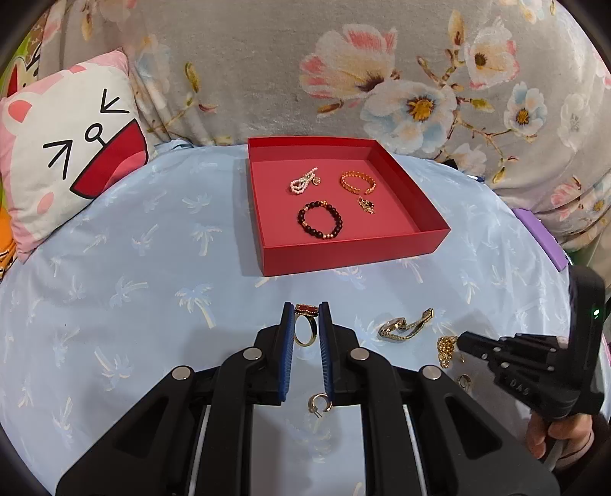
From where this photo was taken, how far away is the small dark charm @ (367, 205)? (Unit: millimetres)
About 342 mm
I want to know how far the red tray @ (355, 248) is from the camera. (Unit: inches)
About 9.5 in
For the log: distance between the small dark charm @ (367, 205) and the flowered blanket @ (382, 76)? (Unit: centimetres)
About 27.6 cm
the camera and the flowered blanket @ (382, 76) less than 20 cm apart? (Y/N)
N
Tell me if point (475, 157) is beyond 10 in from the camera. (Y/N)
Y
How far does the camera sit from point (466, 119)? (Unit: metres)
About 0.392 m
